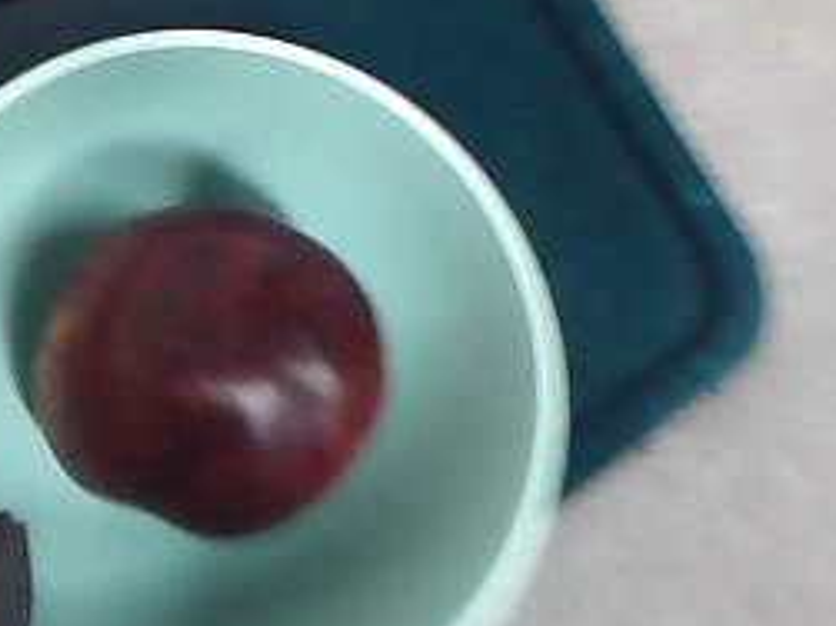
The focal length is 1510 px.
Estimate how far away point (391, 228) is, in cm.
30.5
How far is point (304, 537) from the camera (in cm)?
30.3
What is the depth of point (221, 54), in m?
0.278
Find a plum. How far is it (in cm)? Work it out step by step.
Pixel: (214, 371)
Endpoints: (56, 301), (370, 432)
Apparent size = sqrt((370 - 56)**2 + (432 - 301)**2) = 340 px
Physical size ~ 6.1 cm
Distance from the camera = focal length * physical size / apparent size = 1510 * 6.1 / 340 = 27.1 cm
